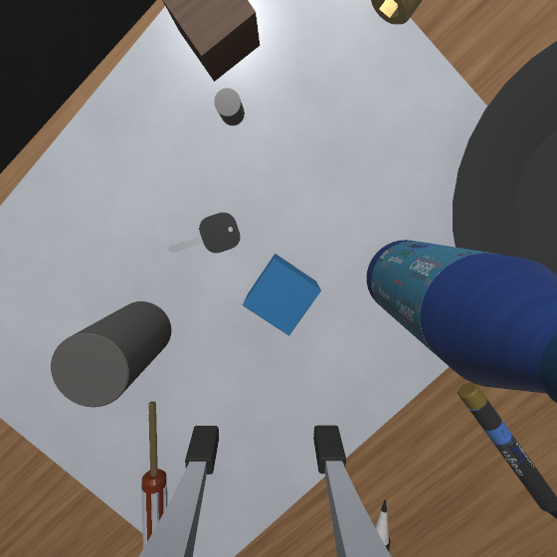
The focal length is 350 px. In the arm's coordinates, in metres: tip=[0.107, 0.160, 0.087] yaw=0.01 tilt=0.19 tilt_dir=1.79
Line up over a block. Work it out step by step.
Block: pixel (281, 294)
Going straight down, the gripper lands at: (274, 329)
Offset right in the picture ≈ 0.005 m
Offset up in the picture ≈ 0.036 m
Picture right, in the arm's axes = (cos(yaw), sin(yaw)) = (cos(0.01), sin(0.01)) = (1.000, 0.010)
Picture up, in the arm's axes = (-sin(yaw), cos(yaw)) = (-0.010, 1.000)
Move = offset right × picture right + offset up × picture up = 0.005 × (1.000, 0.010) + 0.036 × (-0.010, 1.000) = (0.005, 0.036) m
Goal = tip + move = (0.107, 0.160) + (0.005, 0.036) = (0.112, 0.196) m
Distance to move = √(0.005² + 0.036²) = 0.036 m
Lined up before the move (within 0.02 m)? 0.036 ≥ 0.02, so no
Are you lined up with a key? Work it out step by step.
Key: pixel (214, 234)
Going straight down, the gripper lands at: (274, 329)
Offset right in the picture ≈ -0.046 m
Offset up in the picture ≈ 0.073 m
Picture right, in the arm's axes = (cos(yaw), sin(yaw)) = (cos(0.01), sin(0.01)) = (1.000, 0.010)
Picture up, in the arm's axes = (-sin(yaw), cos(yaw)) = (-0.010, 1.000)
Move = offset right × picture right + offset up × picture up = -0.046 × (1.000, 0.010) + 0.073 × (-0.010, 1.000) = (-0.047, 0.073) m
Goal = tip + move = (0.107, 0.160) + (-0.047, 0.073) = (0.060, 0.233) m
Distance to move = √((-0.047)² + 0.073²) = 0.087 m
Lined up (within 0.02 m)? 0.087 ≥ 0.02, so no
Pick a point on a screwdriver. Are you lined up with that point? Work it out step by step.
Screwdriver: pixel (152, 483)
Going straight down, the gripper lands at: (274, 329)
Offset right in the picture ≈ -0.094 m
Offset up in the picture ≈ -0.123 m
Picture right, in the arm's axes = (cos(yaw), sin(yaw)) = (cos(0.01), sin(0.01)) = (1.000, 0.010)
Picture up, in the arm's axes = (-sin(yaw), cos(yaw)) = (-0.010, 1.000)
Move = offset right × picture right + offset up × picture up = -0.094 × (1.000, 0.010) + (-0.123) × (-0.010, 1.000) = (-0.093, -0.124) m
Goal = tip + move = (0.107, 0.160) + (-0.093, -0.124) = (0.014, 0.036) m
Distance to move = √((-0.093)² + (-0.124)²) = 0.155 m
Lined up (within 0.02 m)? 0.155 ≥ 0.02, so no
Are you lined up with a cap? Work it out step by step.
Cap: pixel (229, 106)
Going straight down, the gripper lands at: (274, 329)
Offset right in the picture ≈ -0.031 m
Offset up in the picture ≈ 0.155 m
Picture right, in the arm's axes = (cos(yaw), sin(yaw)) = (cos(0.01), sin(0.01)) = (1.000, 0.010)
Picture up, in the arm's axes = (-sin(yaw), cos(yaw)) = (-0.010, 1.000)
Move = offset right × picture right + offset up × picture up = -0.031 × (1.000, 0.010) + 0.155 × (-0.010, 1.000) = (-0.033, 0.155) m
Goal = tip + move = (0.107, 0.160) + (-0.033, 0.155) = (0.074, 0.315) m
Distance to move = √((-0.033)² + 0.155²) = 0.158 m
Lined up (within 0.02 m)? 0.158 ≥ 0.02, so no
